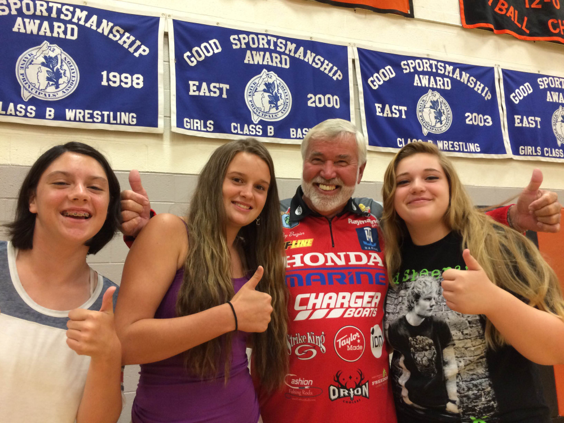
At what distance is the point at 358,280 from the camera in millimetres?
1653

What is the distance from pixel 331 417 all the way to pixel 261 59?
2573 millimetres

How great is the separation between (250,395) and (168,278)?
1.72 feet

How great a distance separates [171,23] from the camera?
2.91 metres

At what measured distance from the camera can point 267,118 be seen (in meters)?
3.05

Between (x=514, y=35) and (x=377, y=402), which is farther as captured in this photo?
(x=514, y=35)

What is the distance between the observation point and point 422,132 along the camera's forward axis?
11.5 ft

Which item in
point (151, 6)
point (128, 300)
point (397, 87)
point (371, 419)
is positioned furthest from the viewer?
point (397, 87)

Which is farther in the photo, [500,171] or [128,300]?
[500,171]

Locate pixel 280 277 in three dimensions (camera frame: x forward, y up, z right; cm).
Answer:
(157, -27, -1)

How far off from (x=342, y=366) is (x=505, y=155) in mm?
3115

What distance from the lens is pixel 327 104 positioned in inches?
127

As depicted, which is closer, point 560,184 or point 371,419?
point 371,419

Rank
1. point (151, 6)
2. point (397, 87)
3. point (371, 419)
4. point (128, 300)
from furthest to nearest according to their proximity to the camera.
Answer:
point (397, 87)
point (151, 6)
point (371, 419)
point (128, 300)

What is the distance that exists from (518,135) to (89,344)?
407 centimetres

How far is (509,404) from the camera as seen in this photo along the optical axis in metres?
1.39

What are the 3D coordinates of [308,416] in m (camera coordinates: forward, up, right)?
(1.51, -0.79, 0.10)

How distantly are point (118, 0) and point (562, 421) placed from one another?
470cm

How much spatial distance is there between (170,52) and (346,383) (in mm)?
2524

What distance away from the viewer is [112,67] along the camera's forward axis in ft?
8.94

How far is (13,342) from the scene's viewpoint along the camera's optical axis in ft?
3.75

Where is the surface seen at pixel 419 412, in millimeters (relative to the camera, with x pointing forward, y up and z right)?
(1502, -771, 530)

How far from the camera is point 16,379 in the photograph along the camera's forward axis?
1125mm
